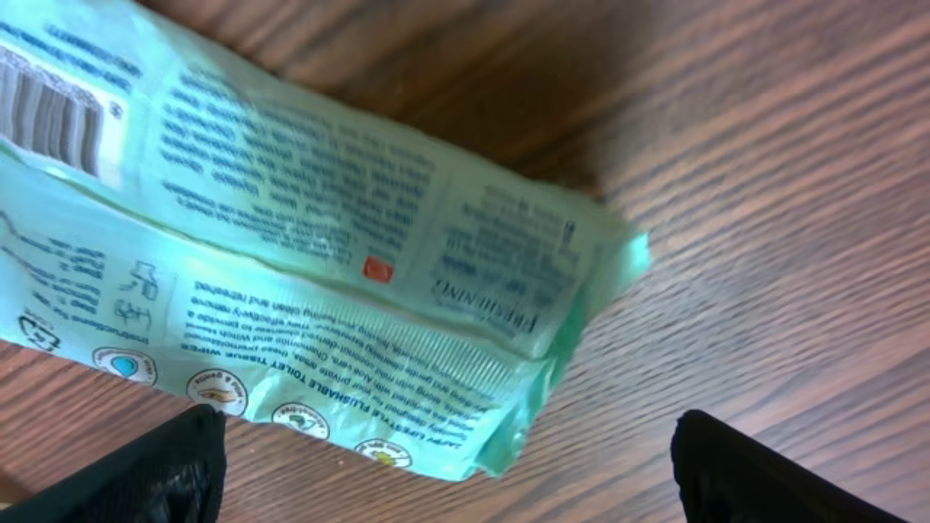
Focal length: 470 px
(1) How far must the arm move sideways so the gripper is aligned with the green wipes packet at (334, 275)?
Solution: Left: 2.4 centimetres.
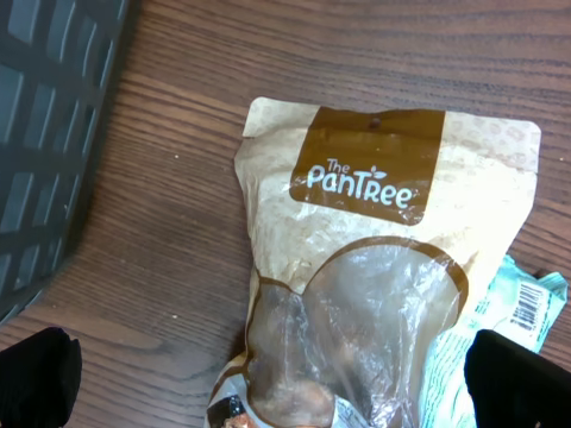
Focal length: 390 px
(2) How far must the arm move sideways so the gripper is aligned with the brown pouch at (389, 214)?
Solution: Right: 6.6 centimetres.
